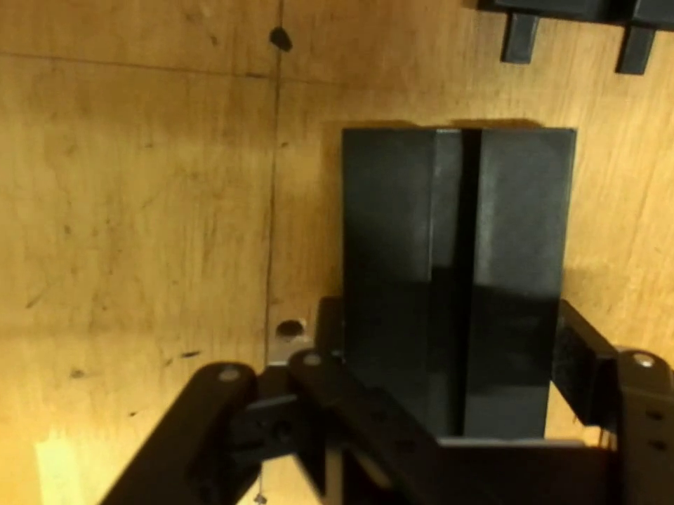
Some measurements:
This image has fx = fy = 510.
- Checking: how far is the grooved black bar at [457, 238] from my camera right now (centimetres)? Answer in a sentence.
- The grooved black bar at [457, 238] lies at roughly 15.2 centimeters from the camera.
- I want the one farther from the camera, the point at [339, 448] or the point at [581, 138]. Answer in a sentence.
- Of the pair the point at [339, 448] and the point at [581, 138], the one farther out is the point at [581, 138].
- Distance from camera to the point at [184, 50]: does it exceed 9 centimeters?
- Yes.
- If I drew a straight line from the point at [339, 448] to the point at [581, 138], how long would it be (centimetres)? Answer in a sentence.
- Between the point at [339, 448] and the point at [581, 138], the distance is 12.1 centimeters.
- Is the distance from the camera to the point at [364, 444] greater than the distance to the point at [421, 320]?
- No.
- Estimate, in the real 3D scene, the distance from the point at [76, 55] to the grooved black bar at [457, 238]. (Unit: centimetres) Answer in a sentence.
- A string stretched from the point at [76, 55] to the grooved black bar at [457, 238] would measure 11.7 centimeters.
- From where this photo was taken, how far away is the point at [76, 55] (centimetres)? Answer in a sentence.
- Relative to the camera, the point at [76, 55] sits at a depth of 14.1 centimeters.
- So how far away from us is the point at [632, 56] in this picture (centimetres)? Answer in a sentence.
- The point at [632, 56] sits 15.0 centimeters from the camera.
